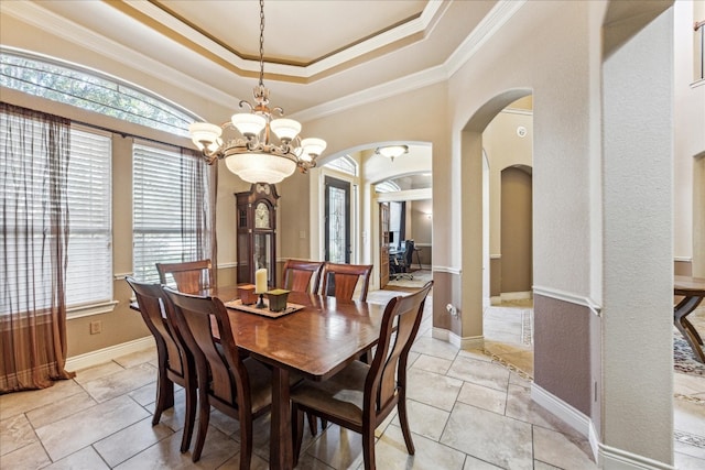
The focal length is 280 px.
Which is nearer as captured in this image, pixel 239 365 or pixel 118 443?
pixel 239 365

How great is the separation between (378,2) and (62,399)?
411cm

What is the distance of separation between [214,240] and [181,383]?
2.16 m

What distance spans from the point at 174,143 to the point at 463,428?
12.8ft

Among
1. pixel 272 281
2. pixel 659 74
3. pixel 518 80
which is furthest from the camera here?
pixel 272 281

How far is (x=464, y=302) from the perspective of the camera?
2984 millimetres

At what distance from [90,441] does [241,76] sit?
139 inches

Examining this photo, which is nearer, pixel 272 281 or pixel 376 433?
pixel 376 433

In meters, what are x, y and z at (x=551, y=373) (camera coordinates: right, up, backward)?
(1.41, -0.98, -1.97)

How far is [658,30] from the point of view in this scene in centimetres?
144

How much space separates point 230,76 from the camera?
10.8 feet

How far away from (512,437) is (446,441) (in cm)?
42

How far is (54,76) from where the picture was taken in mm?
2484

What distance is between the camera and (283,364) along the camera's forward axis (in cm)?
115

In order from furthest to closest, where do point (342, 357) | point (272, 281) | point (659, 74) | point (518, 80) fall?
point (272, 281) > point (518, 80) > point (659, 74) > point (342, 357)

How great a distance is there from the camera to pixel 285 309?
189cm

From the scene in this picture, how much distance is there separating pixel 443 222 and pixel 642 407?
6.94ft

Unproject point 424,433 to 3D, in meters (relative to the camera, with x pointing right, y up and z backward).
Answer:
(0.46, -1.26, -1.77)

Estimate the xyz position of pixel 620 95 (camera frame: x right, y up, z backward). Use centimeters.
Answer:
(142, 74, -148)

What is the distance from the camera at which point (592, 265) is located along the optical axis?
1651mm

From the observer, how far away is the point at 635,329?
1.45 metres

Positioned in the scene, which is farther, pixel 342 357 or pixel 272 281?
pixel 272 281

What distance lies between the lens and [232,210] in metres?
3.90
